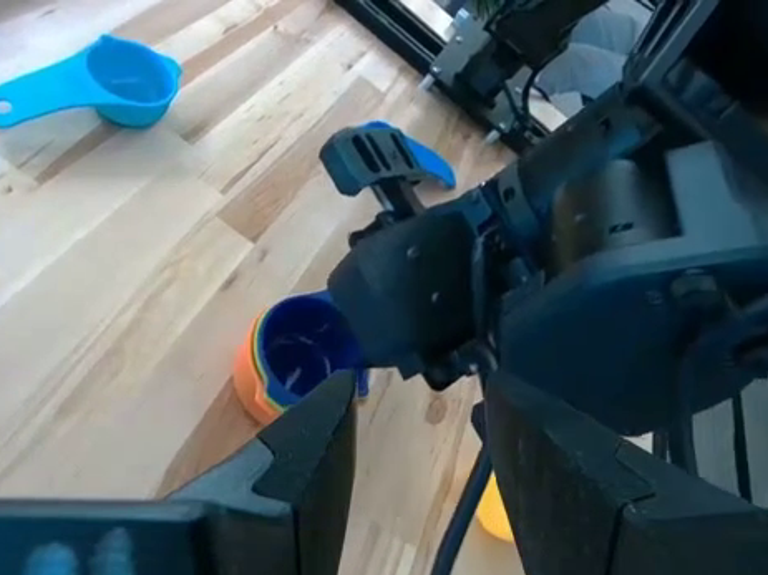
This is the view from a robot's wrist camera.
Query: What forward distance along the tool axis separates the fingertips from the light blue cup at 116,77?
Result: Close to 35.1cm.
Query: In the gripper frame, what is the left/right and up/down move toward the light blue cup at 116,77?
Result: Go 21.5cm left and 7.9cm up.
